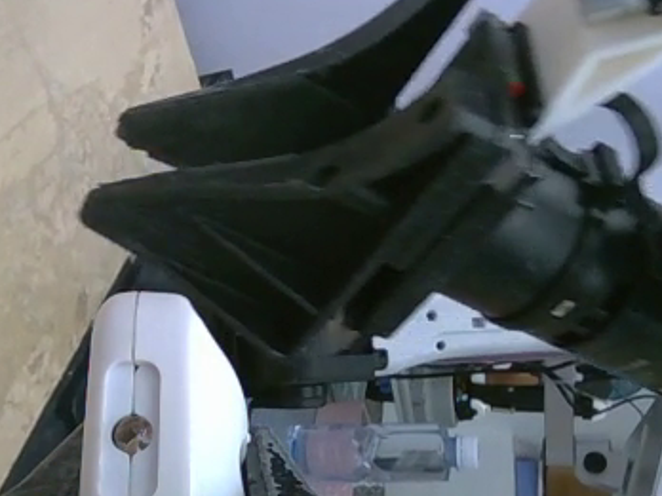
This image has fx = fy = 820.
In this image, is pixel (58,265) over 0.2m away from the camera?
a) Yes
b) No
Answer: a
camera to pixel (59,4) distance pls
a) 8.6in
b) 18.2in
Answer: b
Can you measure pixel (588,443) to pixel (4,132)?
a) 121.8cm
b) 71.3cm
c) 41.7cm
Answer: b
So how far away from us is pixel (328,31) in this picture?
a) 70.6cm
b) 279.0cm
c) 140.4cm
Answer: a
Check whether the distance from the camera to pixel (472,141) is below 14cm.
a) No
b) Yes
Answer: a
